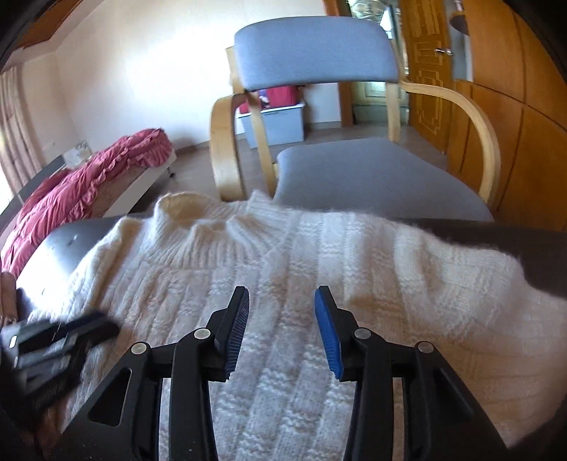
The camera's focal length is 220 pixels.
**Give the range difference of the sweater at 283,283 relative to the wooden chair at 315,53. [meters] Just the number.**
-0.282

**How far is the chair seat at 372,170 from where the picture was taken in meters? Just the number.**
0.433

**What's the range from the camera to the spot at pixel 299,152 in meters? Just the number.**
0.557

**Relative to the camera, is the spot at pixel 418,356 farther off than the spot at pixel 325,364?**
Nope

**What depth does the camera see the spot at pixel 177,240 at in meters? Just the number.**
0.209

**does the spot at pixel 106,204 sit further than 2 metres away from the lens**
Nope

